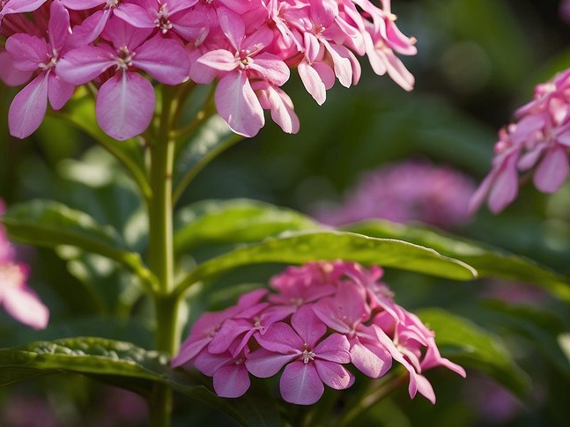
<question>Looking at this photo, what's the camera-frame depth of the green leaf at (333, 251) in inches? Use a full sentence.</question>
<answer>Judging by eye, the green leaf at (333, 251) is 12.6 inches from the camera.</answer>
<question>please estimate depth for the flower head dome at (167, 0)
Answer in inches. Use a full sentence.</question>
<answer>The flower head dome at (167, 0) sits 11.8 inches from the camera.</answer>
